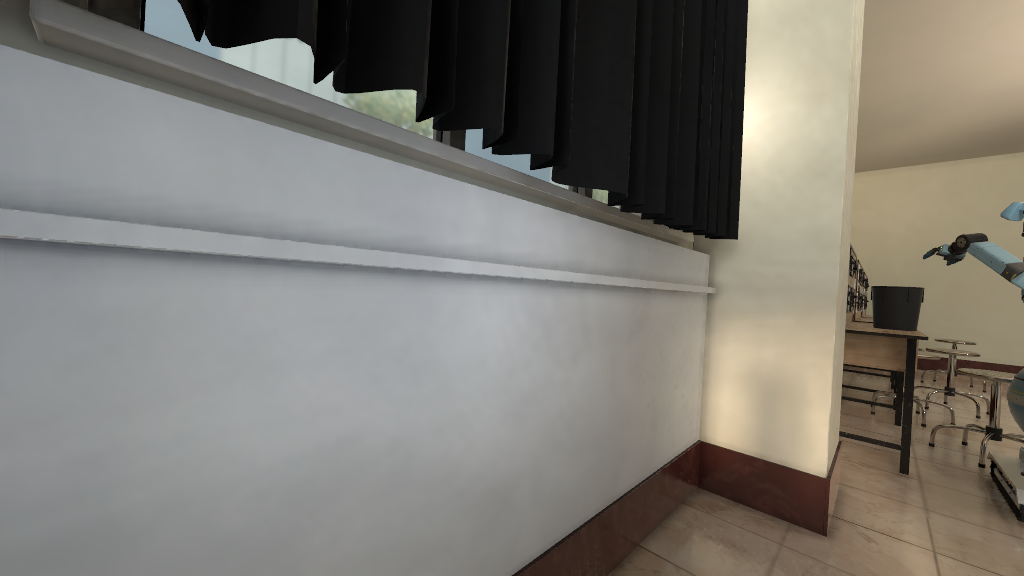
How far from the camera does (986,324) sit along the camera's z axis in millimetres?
5230

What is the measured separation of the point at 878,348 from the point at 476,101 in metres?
2.851

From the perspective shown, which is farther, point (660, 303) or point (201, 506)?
point (660, 303)

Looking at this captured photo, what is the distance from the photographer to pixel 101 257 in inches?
16.01

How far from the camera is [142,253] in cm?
42.9

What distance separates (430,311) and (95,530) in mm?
472

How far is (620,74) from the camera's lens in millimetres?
868

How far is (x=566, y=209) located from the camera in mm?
1123

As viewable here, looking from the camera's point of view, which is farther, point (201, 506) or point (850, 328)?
point (850, 328)

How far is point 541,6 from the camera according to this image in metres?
0.688

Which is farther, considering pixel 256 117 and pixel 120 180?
pixel 256 117

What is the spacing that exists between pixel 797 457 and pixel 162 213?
2.072 metres

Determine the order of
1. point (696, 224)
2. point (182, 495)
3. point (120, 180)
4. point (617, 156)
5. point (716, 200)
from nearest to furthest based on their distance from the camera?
point (120, 180), point (182, 495), point (617, 156), point (696, 224), point (716, 200)

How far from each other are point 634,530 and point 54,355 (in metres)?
1.518

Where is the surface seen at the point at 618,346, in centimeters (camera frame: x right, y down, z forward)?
(34.0, 18.7, 121.9)

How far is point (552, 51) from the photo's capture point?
681 millimetres

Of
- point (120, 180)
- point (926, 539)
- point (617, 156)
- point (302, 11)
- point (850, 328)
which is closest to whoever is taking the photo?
point (302, 11)

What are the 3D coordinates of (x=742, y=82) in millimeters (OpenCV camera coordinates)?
(939, -837, 1557)

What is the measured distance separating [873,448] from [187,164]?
11.547 ft

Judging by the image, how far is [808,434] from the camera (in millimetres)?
1534

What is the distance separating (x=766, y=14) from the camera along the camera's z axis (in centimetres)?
168.6

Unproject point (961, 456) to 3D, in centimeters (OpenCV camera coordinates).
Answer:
(278.7, 104.5, 236.9)

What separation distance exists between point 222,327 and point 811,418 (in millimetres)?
1940
